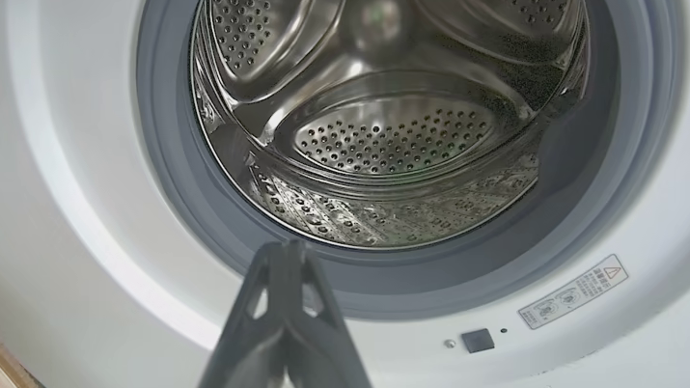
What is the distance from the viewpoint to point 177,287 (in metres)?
0.414

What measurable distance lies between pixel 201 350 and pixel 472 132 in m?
0.516

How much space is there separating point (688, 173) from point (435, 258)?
7.43 inches

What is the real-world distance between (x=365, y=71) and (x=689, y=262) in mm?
474

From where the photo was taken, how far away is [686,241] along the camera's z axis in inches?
13.74

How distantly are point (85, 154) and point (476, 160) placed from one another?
1.914ft

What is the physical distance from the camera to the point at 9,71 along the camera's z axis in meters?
0.307

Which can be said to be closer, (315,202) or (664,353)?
(664,353)

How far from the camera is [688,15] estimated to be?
0.940 feet

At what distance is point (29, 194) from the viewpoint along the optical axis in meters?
0.356

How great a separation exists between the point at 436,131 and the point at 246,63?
0.304 m

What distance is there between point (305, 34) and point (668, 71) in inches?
19.16

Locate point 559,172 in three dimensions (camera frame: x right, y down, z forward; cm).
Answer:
(16.1, -1.5, 38.1)

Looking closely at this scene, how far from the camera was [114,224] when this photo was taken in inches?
15.21

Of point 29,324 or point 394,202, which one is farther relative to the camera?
point 394,202

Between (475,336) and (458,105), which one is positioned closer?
(475,336)

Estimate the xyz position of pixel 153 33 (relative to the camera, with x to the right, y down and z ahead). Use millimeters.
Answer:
(-126, -106, 309)

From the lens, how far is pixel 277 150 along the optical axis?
77.1 centimetres

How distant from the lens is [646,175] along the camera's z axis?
0.334 metres

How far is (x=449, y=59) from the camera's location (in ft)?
2.265

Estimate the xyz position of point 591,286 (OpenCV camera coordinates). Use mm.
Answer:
(187, 71, 379)
